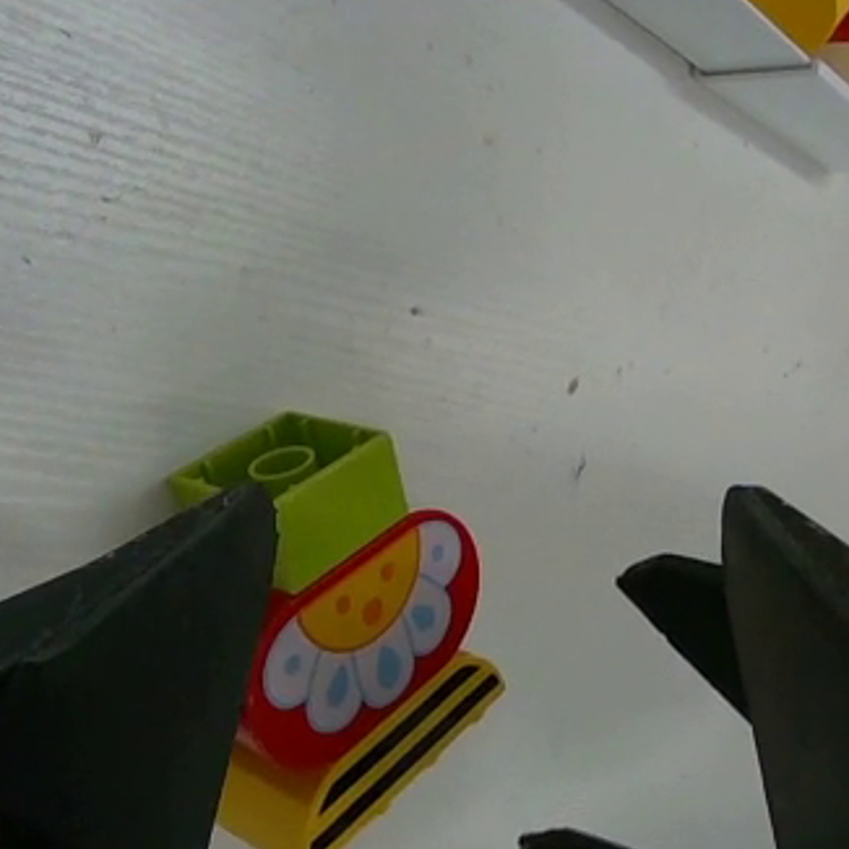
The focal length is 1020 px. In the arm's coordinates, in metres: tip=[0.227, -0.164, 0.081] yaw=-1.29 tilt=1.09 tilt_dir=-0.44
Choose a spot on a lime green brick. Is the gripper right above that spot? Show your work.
Lime green brick: at (326, 470)
Spot straight below the gripper: (190, 435)
Gap right in the picture ≈ 0.010 m
Gap up in the picture ≈ -0.005 m
Picture right, in the arm's axes = (cos(yaw), sin(yaw)) = (cos(-1.29), sin(-1.29)) = (0.277, -0.961)
Picture up, in the arm's axes = (-sin(yaw), cos(yaw)) = (0.961, 0.277)
Move = gap right * picture right + gap up * picture up = 0.010 * (0.277, -0.961) + (-0.005) * (0.961, 0.277) = (-0.002, -0.011) m
New position = tip + move = (0.227, -0.164) + (-0.002, -0.011) = (0.225, -0.175) m
Length of the move = sqrt((-0.002)^2 + (-0.011)^2) = 0.011 m
Lined up (within 0.02 m)? 0.011 < 0.02, so yes
